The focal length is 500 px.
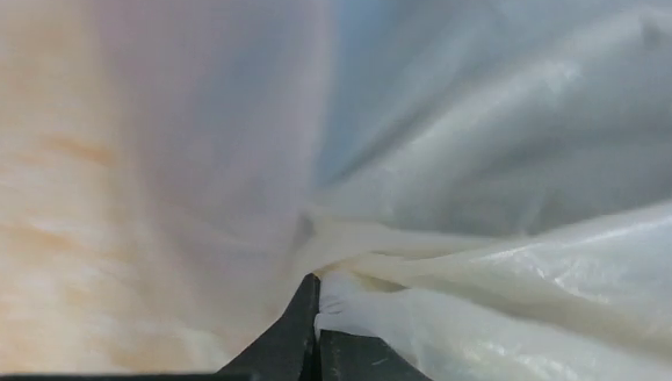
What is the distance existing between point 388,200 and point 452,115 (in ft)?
0.20

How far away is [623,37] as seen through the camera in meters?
0.29

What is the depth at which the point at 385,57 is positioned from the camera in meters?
0.29

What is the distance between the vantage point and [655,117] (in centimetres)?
29.7

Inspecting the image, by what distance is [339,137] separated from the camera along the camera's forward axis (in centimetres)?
29.1

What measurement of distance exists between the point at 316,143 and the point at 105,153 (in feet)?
0.38

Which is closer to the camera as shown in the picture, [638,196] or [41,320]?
[41,320]

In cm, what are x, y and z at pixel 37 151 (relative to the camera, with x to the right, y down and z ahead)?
(-15.8, -2.0, 26.1)

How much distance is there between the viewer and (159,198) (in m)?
0.28

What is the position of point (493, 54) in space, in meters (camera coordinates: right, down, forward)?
(0.089, -0.077, 0.292)

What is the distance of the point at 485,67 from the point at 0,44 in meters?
0.26

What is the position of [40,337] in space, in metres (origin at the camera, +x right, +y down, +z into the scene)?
(-0.162, 0.080, 0.263)

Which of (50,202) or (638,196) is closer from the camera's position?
(50,202)

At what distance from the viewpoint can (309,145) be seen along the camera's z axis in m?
0.29

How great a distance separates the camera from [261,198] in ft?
0.97

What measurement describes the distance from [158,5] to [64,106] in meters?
0.07

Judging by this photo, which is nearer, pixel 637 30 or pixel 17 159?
pixel 17 159

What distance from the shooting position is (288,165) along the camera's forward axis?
294mm

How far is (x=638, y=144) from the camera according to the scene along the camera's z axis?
0.974 ft

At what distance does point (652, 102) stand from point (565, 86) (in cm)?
5.4

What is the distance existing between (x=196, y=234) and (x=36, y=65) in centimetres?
12.1
